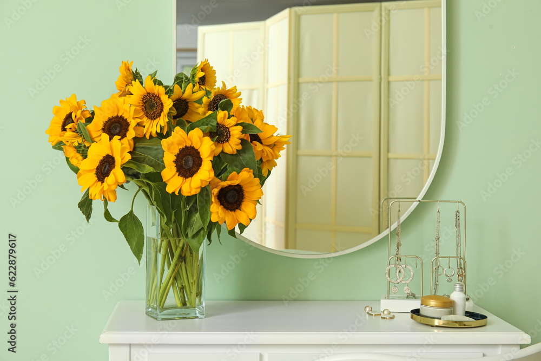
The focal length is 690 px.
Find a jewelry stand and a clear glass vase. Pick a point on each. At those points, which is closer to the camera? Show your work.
Jewelry stand: pixel (435, 263), depth ≈ 184.8 cm
Clear glass vase: pixel (172, 271), depth ≈ 158.0 cm
Comparison: 158.0 < 184.8
Closer to the camera: clear glass vase
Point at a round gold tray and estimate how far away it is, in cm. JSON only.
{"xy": [450, 323], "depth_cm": 157.0}
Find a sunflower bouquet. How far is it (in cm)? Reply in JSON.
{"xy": [169, 168], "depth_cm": 143.6}
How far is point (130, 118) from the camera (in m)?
1.473
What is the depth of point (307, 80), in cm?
181.6
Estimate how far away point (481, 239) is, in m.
1.856
